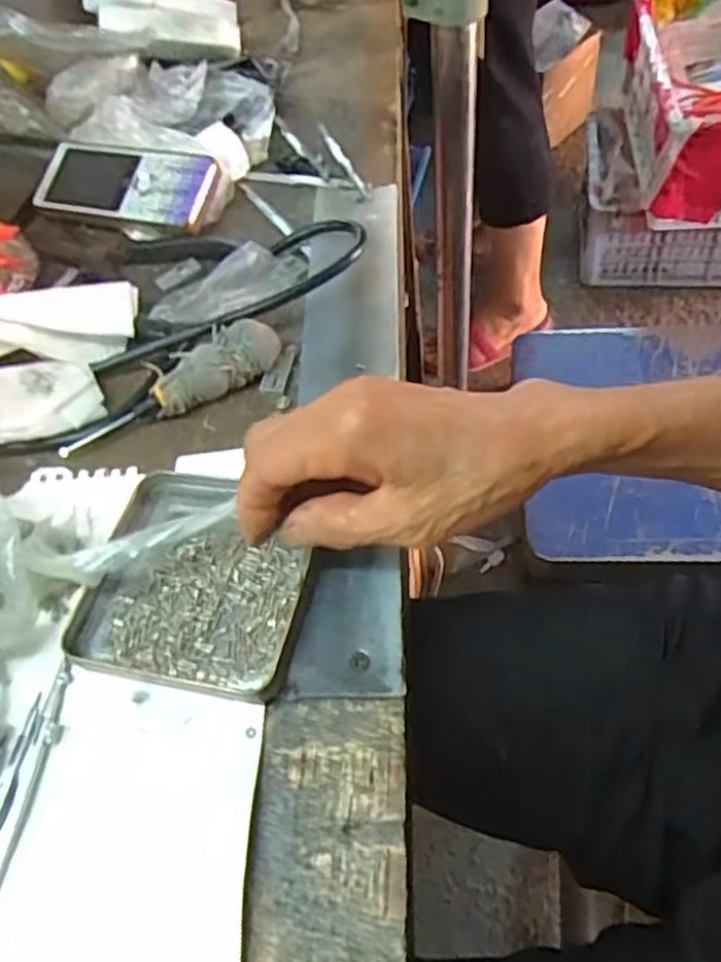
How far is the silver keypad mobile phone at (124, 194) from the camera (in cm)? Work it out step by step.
Opposite edges: (40, 179), (208, 199)
Physical span parallel to the image plane ≈ 11.1 cm
Span in pixels = sqrt((208 - 40)^2 + (199 - 179)^2) = 169 px
Focal length ≈ 730 px
Depth = focal length * physical span / span in pixels = 730 * 11.1 / 169 = 47.9 cm
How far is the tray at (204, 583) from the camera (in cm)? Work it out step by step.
Opposite edges: (223, 480), (162, 684)
Physical span parallel to the image plane ≈ 9.3 cm
Span in pixels = sqrt((223 - 162)^2 + (684 - 480)^2) = 213 px
Depth = focal length * physical span / span in pixels = 730 * 9.3 / 213 = 31.9 cm
